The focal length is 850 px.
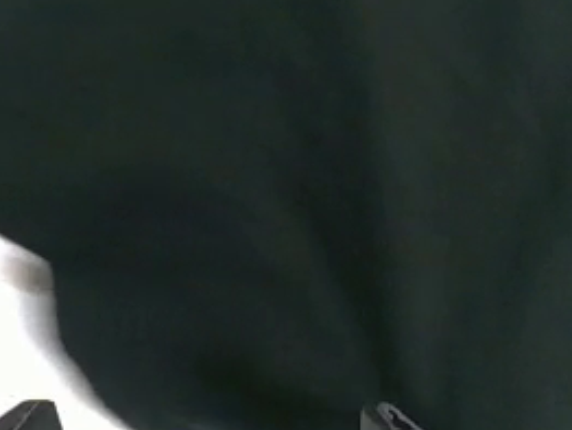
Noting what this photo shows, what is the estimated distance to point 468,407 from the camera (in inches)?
9.06

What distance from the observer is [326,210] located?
21.3 centimetres

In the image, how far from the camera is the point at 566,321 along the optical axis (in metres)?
0.230

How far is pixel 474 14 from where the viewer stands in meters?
0.204

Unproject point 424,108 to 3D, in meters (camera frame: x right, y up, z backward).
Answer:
(0.033, 0.025, -0.208)

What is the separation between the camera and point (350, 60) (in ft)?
0.665

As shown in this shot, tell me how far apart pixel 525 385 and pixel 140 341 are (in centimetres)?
10.5

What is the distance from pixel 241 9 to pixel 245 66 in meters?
0.013

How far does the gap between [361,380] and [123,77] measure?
0.097m

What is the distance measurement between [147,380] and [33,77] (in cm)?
7.8

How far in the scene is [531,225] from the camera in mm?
221

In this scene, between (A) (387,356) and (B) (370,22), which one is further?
(A) (387,356)

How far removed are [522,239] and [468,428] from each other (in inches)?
2.14

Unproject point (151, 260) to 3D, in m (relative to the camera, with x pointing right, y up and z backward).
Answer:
(-0.033, -0.012, -0.209)

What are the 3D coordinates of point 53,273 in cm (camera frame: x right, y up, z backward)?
(-5.8, -1.5, -21.0)

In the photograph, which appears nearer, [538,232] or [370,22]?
[370,22]

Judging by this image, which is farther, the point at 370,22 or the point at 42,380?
the point at 42,380

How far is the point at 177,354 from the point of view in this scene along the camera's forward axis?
0.209 m

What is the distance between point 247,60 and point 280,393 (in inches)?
3.28

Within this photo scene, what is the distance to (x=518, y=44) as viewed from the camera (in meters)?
0.208

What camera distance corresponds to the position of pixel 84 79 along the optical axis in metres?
0.194
